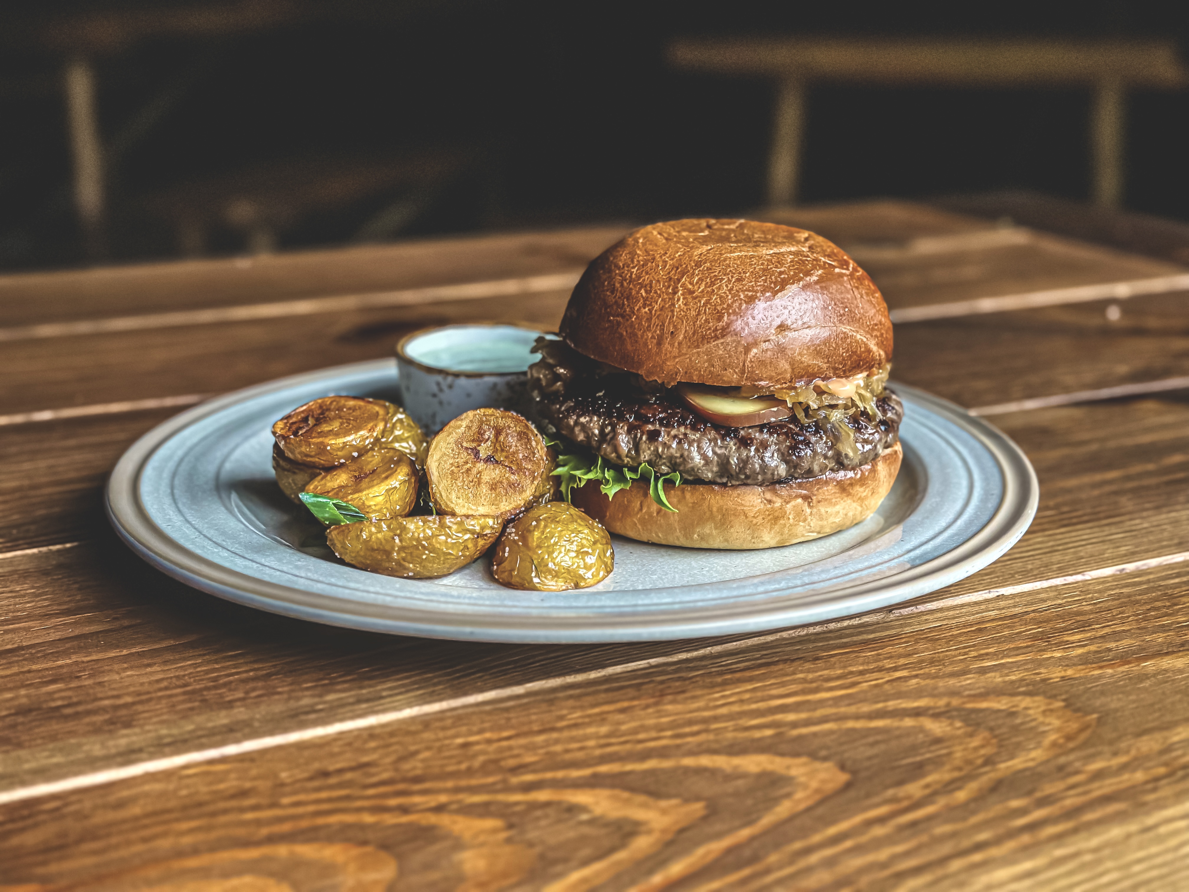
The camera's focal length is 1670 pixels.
Find the depth of the grilled beef patty seen at (692, 437).
Answer:
20.1 in
Estimate the distance from the camera to the light blue ceramic plate seen at (649, 588).
Answer:
18.5 in
How far is the glossy bun crust seen at (729, 307) from where the picture was taken?
Answer:
19.9 in
Find the distance between the golden potato wedge seen at (414, 544) and the camera.
Answer:
17.9 in
Between pixel (417, 746) and the hamburger seen at (721, 387), what's closest to the camera?
Answer:
pixel (417, 746)
For this image, determine the depth of the bottom bun seen at (746, 509).
Answer:
19.7 in
